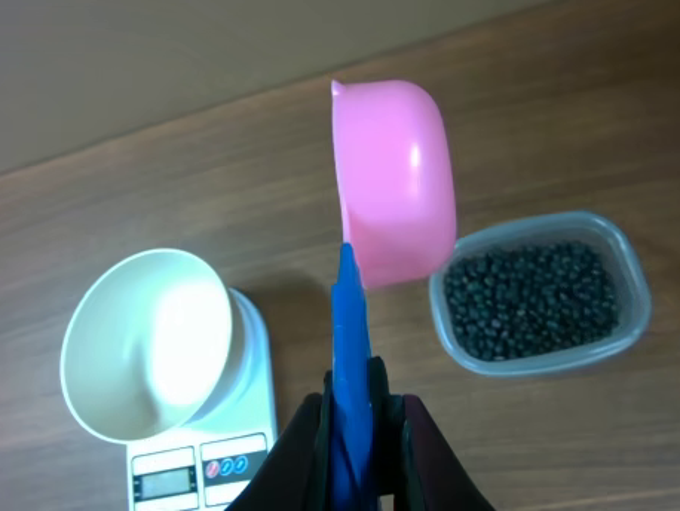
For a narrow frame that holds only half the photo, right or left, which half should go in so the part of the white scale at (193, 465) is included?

left

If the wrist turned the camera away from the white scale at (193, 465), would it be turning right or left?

right

